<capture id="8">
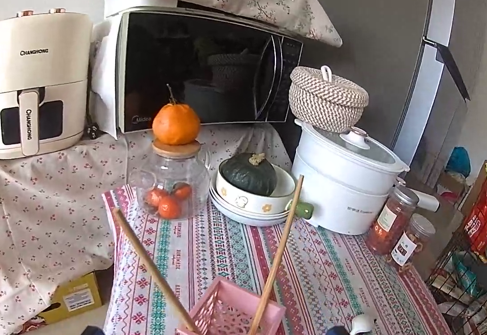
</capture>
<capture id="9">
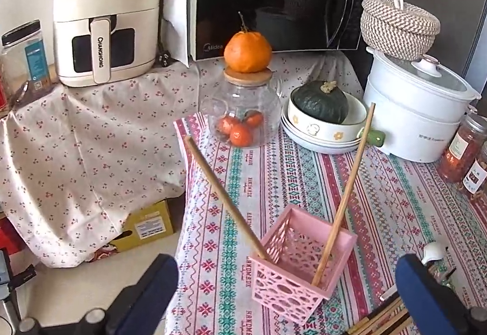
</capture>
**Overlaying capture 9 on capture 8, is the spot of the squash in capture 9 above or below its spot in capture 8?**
above

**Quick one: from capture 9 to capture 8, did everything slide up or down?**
down

